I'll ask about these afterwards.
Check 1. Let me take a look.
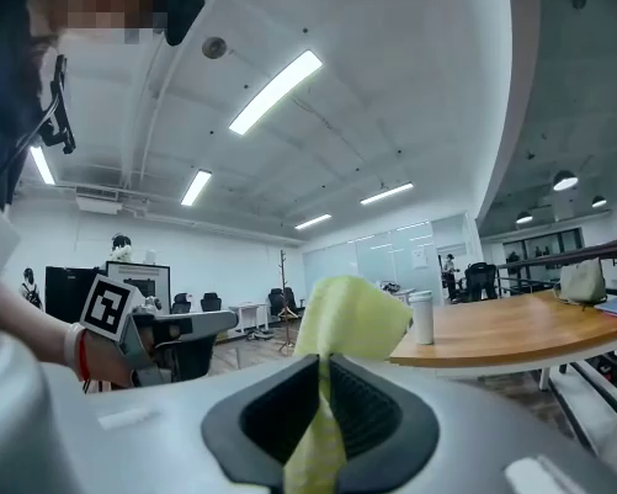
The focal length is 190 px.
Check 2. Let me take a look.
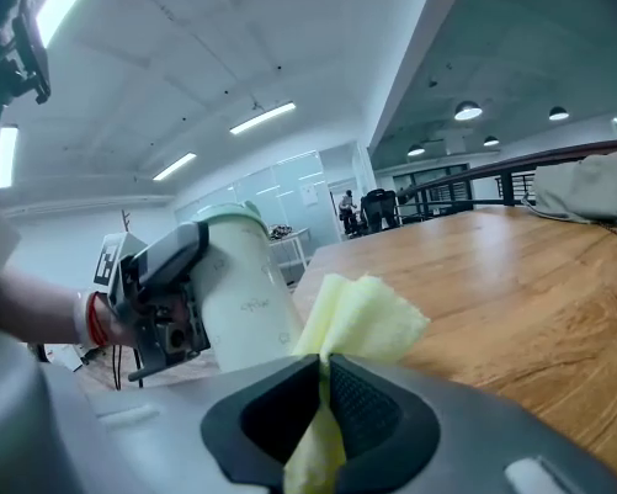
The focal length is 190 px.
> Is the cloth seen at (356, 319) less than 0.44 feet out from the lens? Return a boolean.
true
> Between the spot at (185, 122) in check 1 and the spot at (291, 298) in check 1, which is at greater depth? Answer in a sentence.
It's the spot at (291, 298) in check 1.
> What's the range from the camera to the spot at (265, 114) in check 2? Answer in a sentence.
The depth is 9.1 feet.
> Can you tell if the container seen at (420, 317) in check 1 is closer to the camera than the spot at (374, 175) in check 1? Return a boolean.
true
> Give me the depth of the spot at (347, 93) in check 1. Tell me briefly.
Estimated at 7.7 feet.
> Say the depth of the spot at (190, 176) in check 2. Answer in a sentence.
It's 14.5 feet away.
